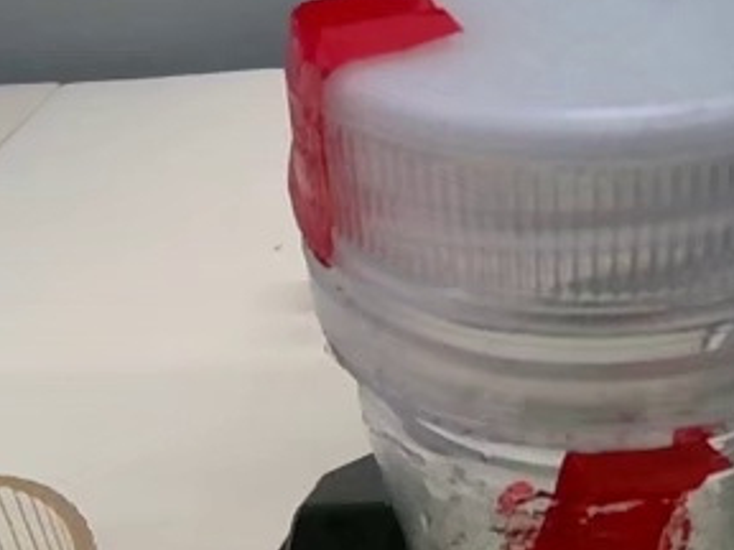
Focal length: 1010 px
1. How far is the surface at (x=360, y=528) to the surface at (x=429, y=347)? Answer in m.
roughly 0.020 m
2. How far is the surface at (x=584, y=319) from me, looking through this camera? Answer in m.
roughly 0.053 m
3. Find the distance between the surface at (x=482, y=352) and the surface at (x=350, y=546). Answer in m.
roughly 0.021 m
